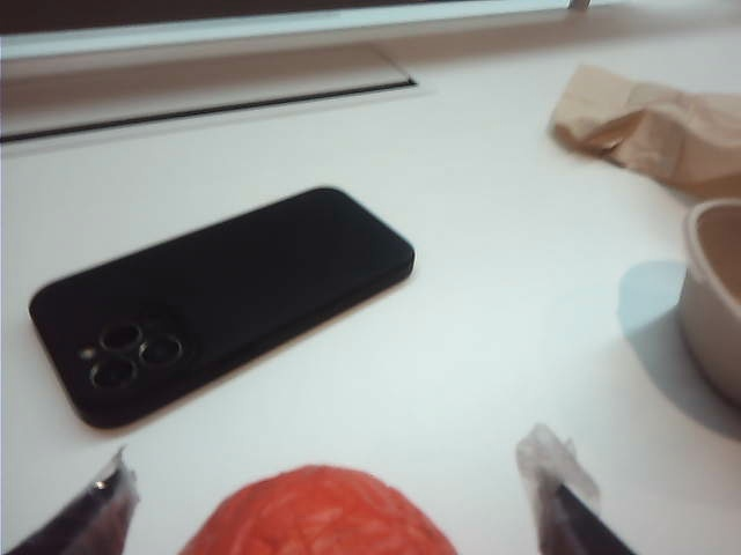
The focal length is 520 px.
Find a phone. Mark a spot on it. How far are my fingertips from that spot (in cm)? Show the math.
Where the fingertips would meet: at (328, 489), depth ≈ 9.5 cm
Phone: at (140, 328), depth ≈ 21.2 cm
Ahead = object depth - fingertip depth = 21.2 - 9.5 = 11.7 cm
Right of the fingertips ≈ -8.7 cm
Down from the fingertips ≈ -1.8 cm
Straight-line distance = √(ahead² + right² + down²) = √(11.7² + (-8.7)² + (-1.8)²) = 14.7 cm
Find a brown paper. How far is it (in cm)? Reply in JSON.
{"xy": [673, 135], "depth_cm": 36.4}
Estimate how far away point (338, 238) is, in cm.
26.6
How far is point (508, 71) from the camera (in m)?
0.487
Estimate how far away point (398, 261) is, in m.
0.258
